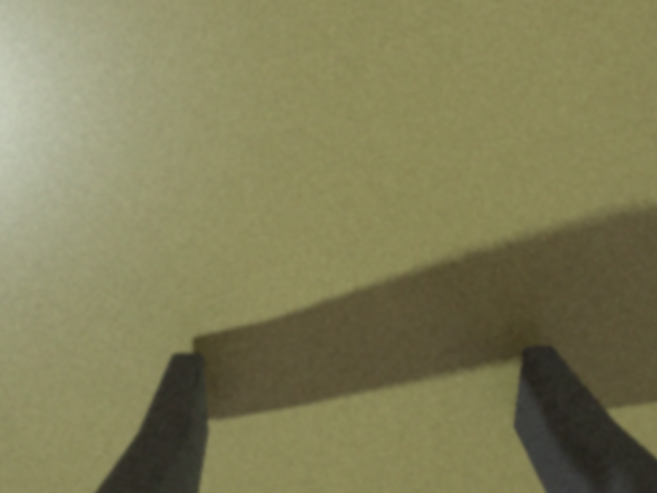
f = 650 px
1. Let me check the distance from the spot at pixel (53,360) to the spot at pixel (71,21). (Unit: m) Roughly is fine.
0.07
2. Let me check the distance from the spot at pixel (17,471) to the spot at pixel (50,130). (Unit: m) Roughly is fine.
0.08
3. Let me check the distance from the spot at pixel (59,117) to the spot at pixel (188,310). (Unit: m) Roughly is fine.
0.04
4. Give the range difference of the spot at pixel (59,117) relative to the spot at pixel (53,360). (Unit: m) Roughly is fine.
-0.02
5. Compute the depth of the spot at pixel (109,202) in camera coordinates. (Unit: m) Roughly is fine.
0.12
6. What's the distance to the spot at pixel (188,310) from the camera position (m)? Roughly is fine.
0.13
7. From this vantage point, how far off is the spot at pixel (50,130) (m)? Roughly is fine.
0.11
